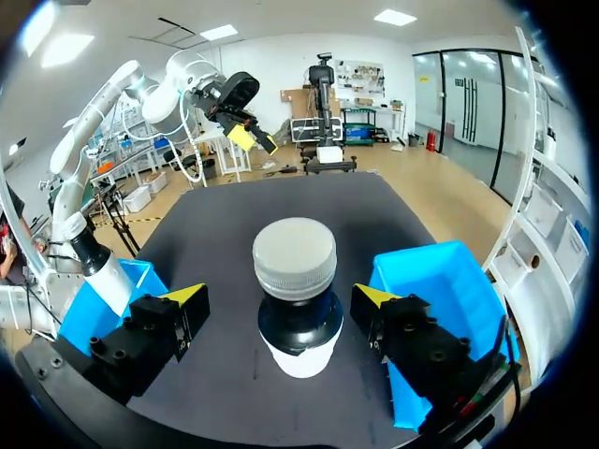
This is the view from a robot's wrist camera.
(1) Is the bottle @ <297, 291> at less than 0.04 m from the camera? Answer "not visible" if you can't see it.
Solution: No.
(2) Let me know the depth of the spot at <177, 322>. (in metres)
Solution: 0.067 m.
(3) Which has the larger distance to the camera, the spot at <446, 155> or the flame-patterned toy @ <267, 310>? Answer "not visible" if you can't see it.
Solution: not visible
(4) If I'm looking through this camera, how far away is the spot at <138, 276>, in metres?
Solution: 0.265 m.
